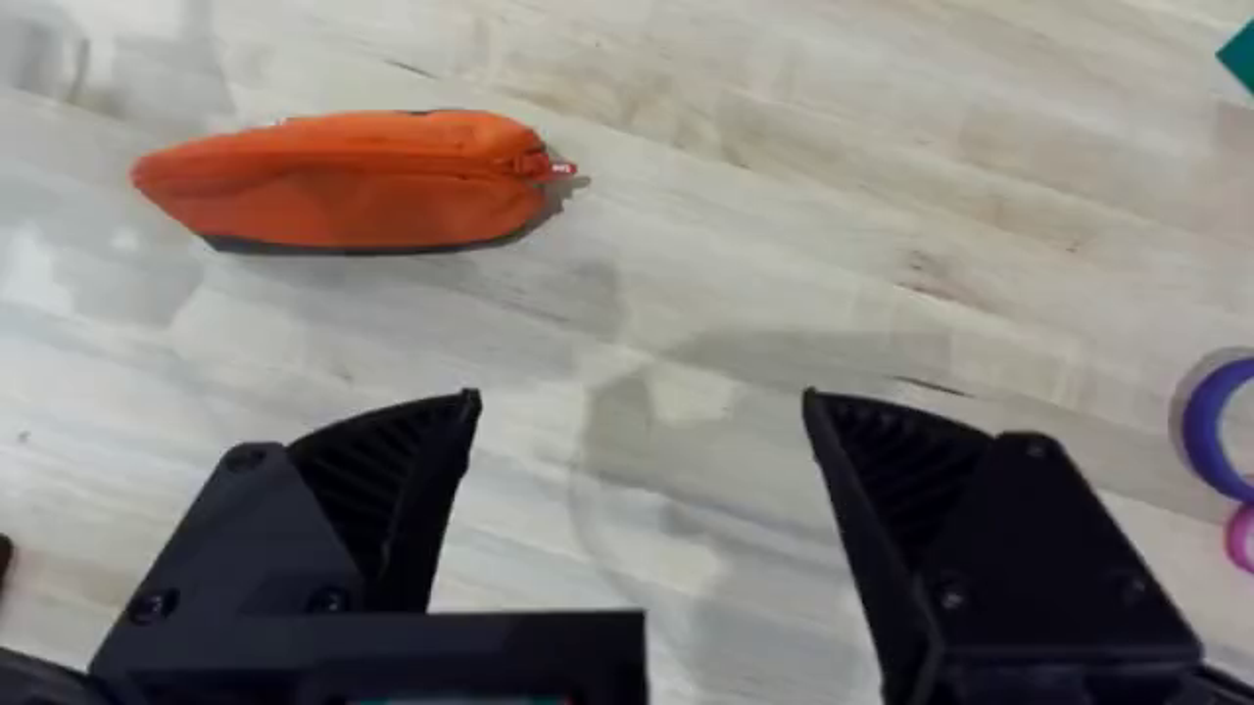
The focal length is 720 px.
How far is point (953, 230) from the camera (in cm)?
47.6
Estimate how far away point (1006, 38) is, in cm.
47.9
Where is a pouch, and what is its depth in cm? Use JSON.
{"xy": [343, 181], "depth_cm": 40.1}
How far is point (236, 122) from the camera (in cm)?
48.0
